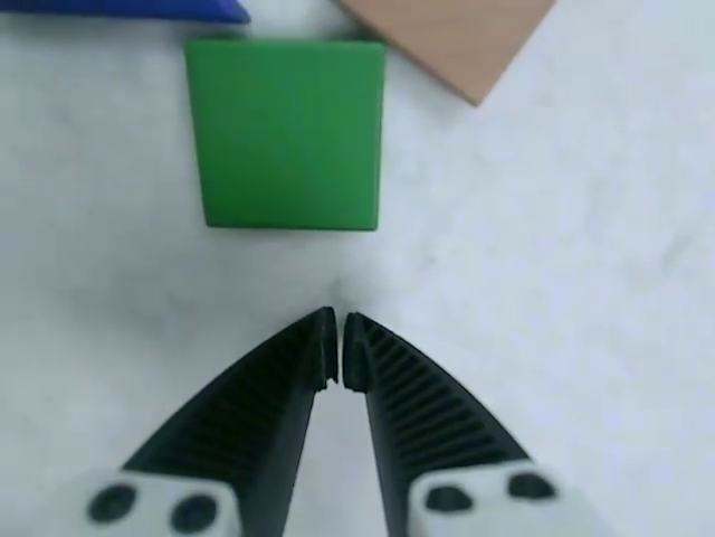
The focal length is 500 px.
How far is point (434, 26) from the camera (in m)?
0.093
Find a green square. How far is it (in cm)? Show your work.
Position in the image: (286, 111)
Edge pixels: (281, 228), (285, 41)
Size in the image = sqrt((285 - 281)^2 + (228 - 41)^2) = 187 px
Actual size: about 3.5 cm
Distance = focal length * actual size / size in the image = 500 * 3.5 / 187 = 9.4 cm
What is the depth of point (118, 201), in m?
0.112
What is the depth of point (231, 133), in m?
0.096
